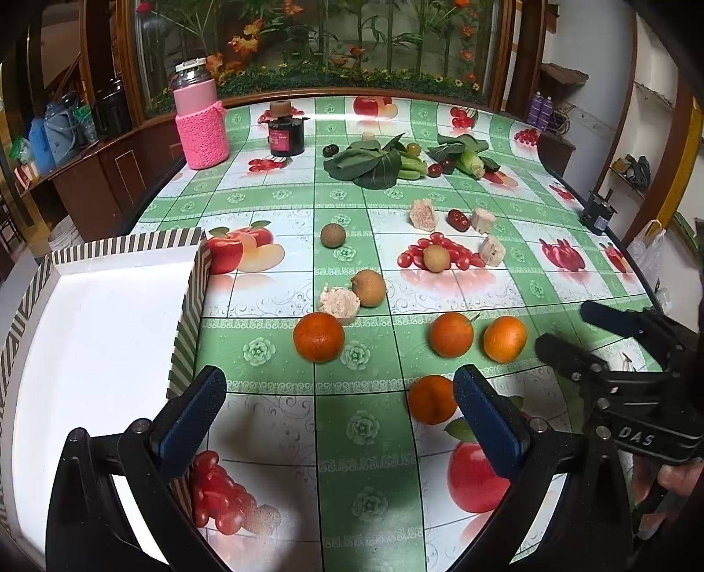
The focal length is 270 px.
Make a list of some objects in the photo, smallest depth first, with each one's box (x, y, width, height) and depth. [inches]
orange fruit: [407, 375, 50, 50], 5.4 in
orange fruit: [483, 315, 45, 48], 6.2 in
orange fruit: [293, 312, 52, 51], 6.3 in
orange fruit: [429, 312, 45, 46], 6.4 in
white root vegetable piece: [319, 284, 41, 42], 7.5 in
round brown fruit: [351, 269, 35, 39], 7.6 in
round brown fruit: [423, 244, 27, 29], 8.7 in
white root vegetable piece: [479, 236, 27, 31], 9.1 in
round brown fruit: [320, 223, 26, 25], 9.3 in
white root vegetable piece: [409, 198, 30, 34], 10.2 in
white root vegetable piece: [471, 208, 25, 26], 10.3 in
dark red date: [447, 209, 23, 23], 10.5 in
pink thermos bottle: [172, 58, 57, 111], 11.9 in
purple bottle: [526, 92, 18, 34], 34.9 in

